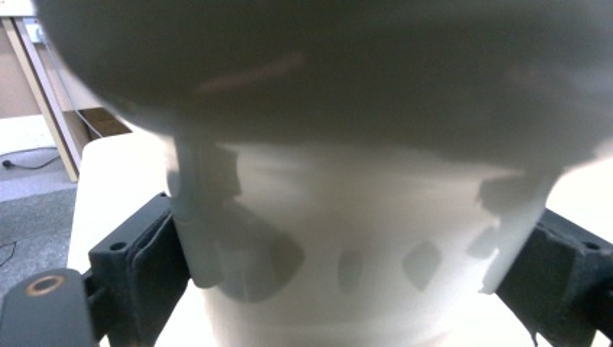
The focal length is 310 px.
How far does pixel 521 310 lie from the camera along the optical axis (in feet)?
0.24

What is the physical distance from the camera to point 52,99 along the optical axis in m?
1.33

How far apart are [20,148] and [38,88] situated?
637 mm

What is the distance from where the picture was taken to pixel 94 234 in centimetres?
24.9

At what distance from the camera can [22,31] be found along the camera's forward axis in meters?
1.19

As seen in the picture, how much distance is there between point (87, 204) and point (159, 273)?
0.27 metres

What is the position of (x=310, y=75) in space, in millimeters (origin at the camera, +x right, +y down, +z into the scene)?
(1, -15, 48)

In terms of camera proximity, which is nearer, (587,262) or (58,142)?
(587,262)

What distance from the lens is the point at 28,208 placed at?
130.5 cm

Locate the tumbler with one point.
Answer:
(347,217)

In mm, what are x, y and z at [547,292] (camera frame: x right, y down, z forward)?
(53, 26, 68)

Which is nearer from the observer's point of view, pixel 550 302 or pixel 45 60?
pixel 550 302

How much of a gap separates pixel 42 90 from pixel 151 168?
1386 mm

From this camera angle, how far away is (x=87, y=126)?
1.54 meters

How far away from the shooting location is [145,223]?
0.07 m

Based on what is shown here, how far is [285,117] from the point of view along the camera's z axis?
52mm

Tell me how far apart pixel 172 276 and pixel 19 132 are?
220.6 cm

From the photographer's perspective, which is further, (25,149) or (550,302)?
(25,149)
